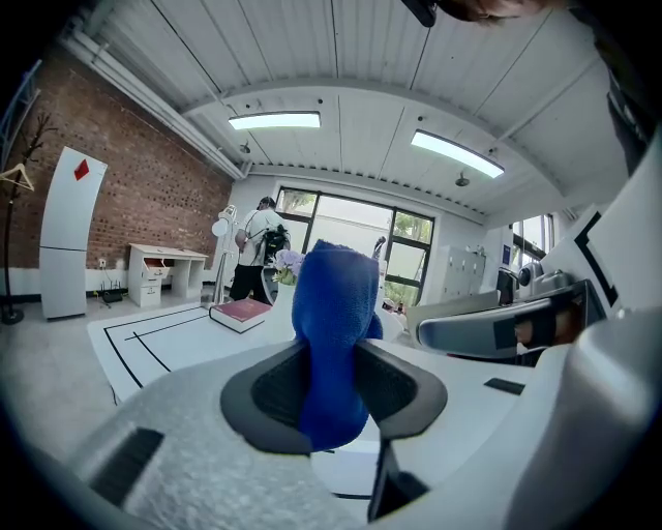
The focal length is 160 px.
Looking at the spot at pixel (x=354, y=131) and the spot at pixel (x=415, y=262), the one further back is the spot at pixel (x=415, y=262).
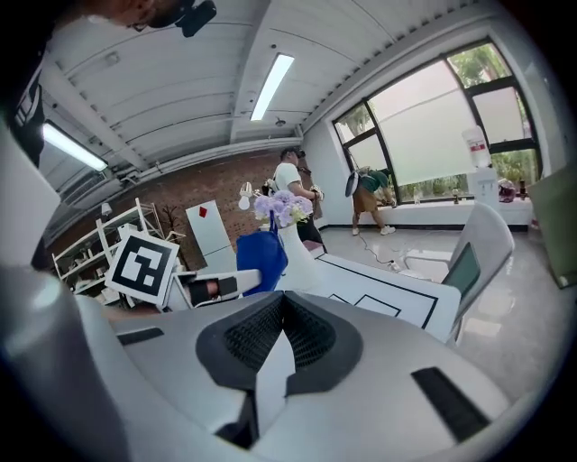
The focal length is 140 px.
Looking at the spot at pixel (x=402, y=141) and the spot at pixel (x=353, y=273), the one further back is the spot at pixel (x=402, y=141).
